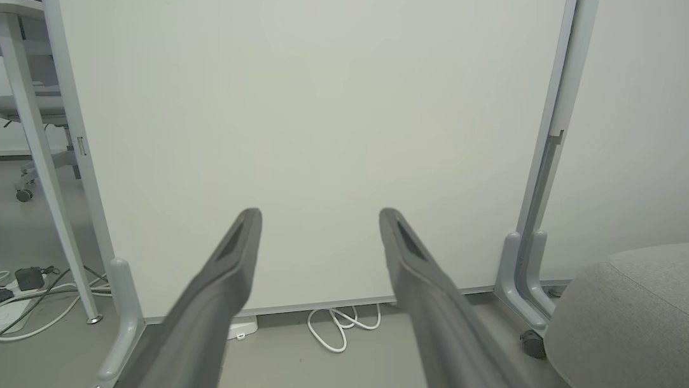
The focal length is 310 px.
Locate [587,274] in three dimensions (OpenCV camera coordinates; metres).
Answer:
(0.429, 0.142, 0.555)

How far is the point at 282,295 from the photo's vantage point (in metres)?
0.766

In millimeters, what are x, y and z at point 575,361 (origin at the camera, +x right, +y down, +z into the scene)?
(398, 289, 535)

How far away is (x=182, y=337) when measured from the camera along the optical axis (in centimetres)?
6.1

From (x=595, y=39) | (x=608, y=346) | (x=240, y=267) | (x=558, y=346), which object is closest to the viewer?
(x=240, y=267)

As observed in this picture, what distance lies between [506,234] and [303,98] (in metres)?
0.623

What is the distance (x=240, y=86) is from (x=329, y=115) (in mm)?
182

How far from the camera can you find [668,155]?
82.1 cm

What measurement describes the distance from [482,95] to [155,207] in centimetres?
73.9

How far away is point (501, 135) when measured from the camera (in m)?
0.723

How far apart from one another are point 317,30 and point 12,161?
3375 mm

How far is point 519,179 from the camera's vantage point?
774 mm

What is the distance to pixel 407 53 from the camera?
622 millimetres

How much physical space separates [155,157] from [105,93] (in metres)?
0.141

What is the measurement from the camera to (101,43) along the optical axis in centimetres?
51.8

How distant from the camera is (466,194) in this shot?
0.760 meters

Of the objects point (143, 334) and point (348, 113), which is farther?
point (143, 334)

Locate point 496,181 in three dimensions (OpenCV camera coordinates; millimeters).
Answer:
(366, -29, 763)

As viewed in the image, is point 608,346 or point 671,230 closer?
point 608,346

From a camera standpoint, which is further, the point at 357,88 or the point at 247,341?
the point at 247,341

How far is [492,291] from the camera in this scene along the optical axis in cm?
89.8

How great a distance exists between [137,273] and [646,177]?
4.305 ft

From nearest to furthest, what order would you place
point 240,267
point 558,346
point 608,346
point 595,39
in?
1. point 240,267
2. point 608,346
3. point 558,346
4. point 595,39
